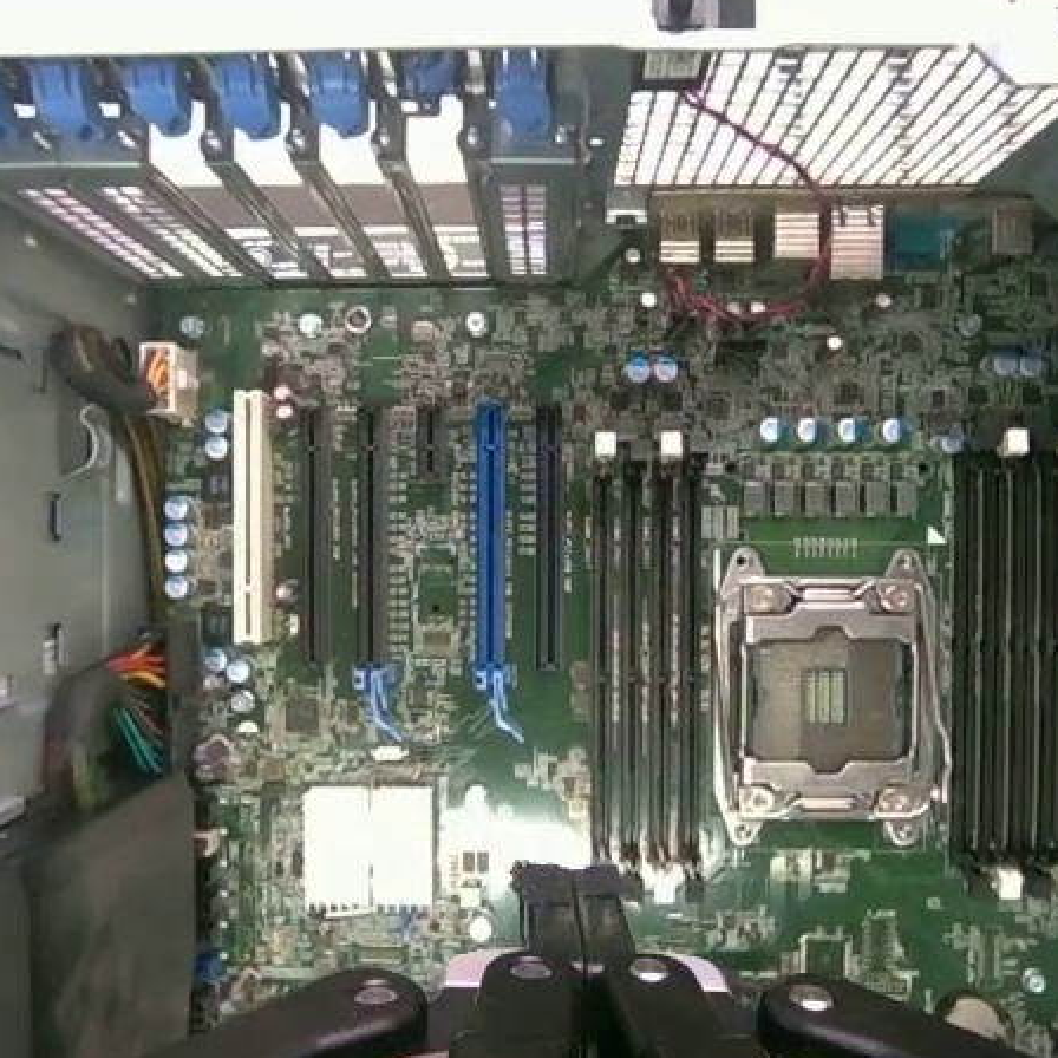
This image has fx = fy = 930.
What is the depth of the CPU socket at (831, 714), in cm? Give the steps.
True span ≈ 8.3 cm
Endpoints: (831, 577), (831, 818)
Span in pixels = 818 - 577 = 241 px
Distance = focal length * true span / span in pixels = 930 * 8.3 / 241 = 32.0 cm
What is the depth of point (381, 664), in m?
0.324
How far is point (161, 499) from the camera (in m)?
0.327
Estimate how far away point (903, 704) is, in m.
0.321
